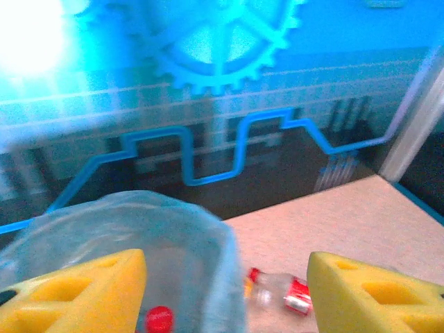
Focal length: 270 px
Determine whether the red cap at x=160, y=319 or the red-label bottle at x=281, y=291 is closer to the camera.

The red cap

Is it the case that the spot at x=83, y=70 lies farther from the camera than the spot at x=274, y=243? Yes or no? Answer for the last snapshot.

No

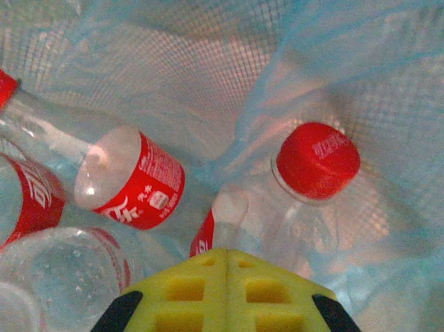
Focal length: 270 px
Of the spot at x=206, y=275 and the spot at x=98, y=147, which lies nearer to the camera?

The spot at x=206, y=275

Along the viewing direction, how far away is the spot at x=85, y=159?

14.2 centimetres

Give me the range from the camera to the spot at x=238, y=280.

6.8 centimetres

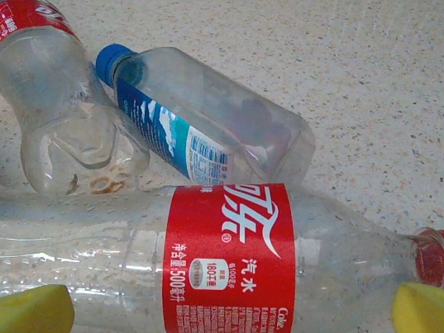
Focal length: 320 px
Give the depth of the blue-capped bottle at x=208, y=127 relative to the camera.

16.1 centimetres

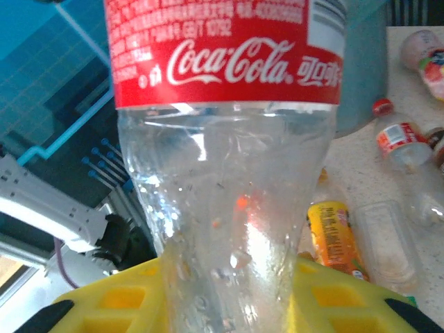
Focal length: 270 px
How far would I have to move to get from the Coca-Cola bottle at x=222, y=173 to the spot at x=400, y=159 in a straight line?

41.8 centimetres

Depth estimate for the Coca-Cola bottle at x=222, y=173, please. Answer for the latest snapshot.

5.7 centimetres

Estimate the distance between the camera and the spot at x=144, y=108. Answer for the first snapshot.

43.1 centimetres

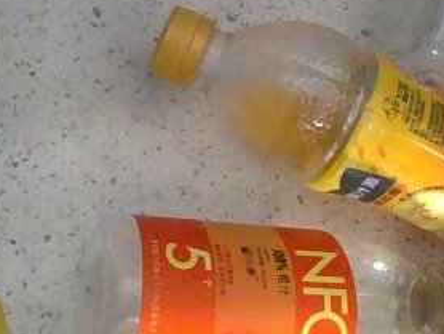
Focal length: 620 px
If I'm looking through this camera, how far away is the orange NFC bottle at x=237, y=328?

20.0 centimetres

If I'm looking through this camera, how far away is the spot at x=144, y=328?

19.1 centimetres

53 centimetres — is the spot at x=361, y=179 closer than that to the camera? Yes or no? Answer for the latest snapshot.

Yes

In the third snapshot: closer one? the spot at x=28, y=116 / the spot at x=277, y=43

The spot at x=28, y=116

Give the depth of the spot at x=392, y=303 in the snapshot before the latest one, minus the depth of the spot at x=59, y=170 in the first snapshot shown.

-37.5 centimetres

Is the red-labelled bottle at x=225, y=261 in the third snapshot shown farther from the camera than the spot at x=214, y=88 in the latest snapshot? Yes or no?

No

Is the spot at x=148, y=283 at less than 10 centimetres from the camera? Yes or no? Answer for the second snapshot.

Yes

